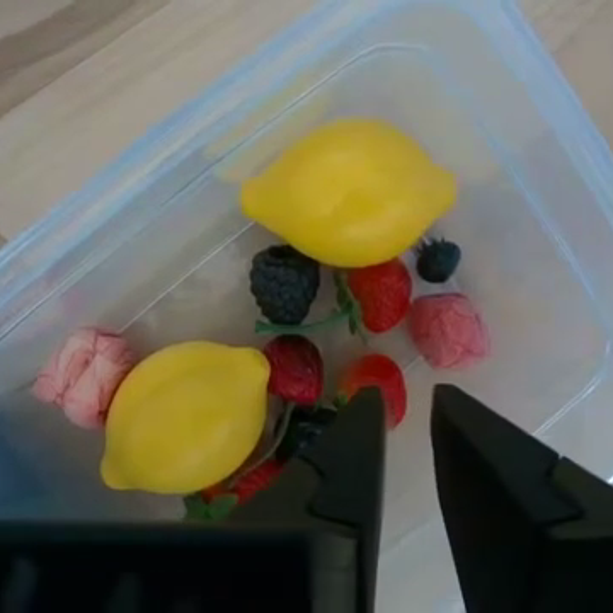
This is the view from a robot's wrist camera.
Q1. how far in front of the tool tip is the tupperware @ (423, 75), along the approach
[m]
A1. 0.112

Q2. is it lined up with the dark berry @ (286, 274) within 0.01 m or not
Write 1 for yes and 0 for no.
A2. 0

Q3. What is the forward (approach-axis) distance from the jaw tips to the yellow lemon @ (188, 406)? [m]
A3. 0.043

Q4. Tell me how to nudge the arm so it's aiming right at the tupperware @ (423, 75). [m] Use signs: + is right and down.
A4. (+0.018, -0.067)

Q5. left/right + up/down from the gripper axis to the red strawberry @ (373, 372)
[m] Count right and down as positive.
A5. (+0.001, +0.029)

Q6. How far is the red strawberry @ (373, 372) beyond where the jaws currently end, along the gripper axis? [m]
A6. 0.076

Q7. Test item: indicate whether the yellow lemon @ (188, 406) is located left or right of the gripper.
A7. left

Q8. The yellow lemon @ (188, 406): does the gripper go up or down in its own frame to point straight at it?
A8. down

